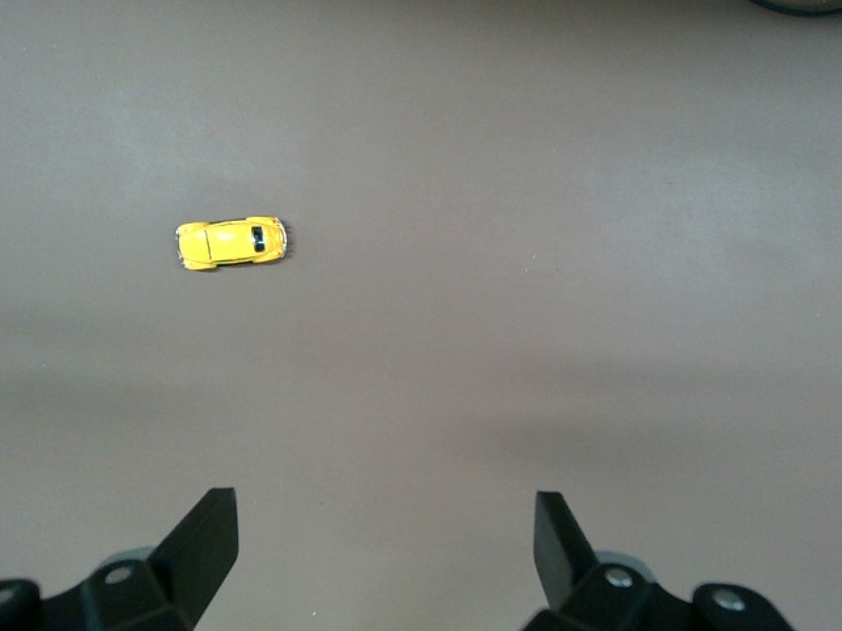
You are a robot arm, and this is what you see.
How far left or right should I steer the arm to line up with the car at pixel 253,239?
Left: 15.2 cm
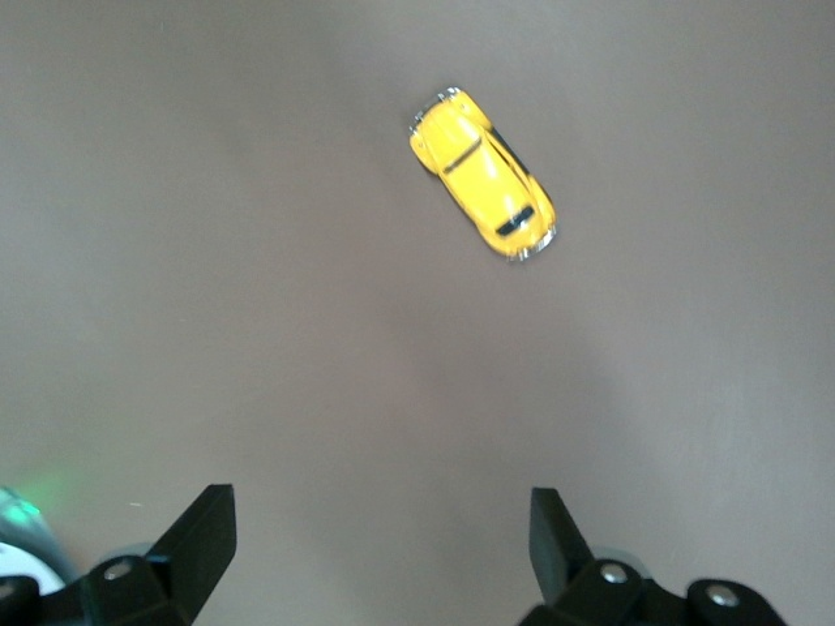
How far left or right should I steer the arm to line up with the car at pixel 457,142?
Right: 3.3 cm
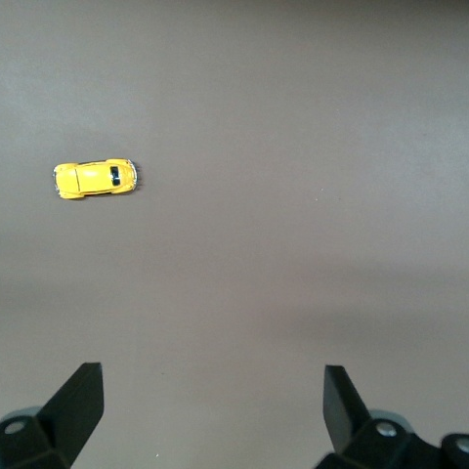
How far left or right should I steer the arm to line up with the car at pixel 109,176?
Left: 15.7 cm
